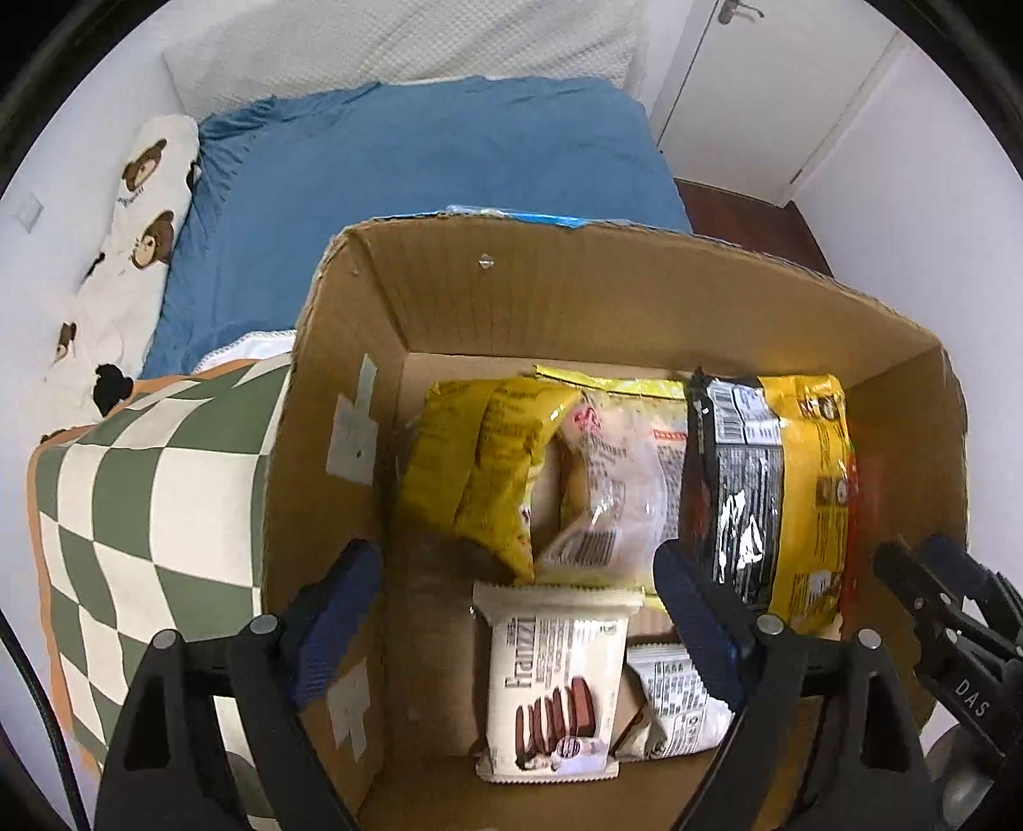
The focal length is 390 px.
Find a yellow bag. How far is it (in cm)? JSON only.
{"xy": [474, 467], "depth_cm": 15.3}
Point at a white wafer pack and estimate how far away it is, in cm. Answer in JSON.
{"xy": [557, 684], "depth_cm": 14.7}
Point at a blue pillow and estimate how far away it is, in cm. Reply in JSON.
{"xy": [435, 154], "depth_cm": 68.8}
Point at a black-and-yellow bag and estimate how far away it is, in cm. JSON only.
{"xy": [768, 486], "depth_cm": 17.1}
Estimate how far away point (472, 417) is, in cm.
15.8
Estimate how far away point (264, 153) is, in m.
0.654
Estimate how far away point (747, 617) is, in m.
0.067
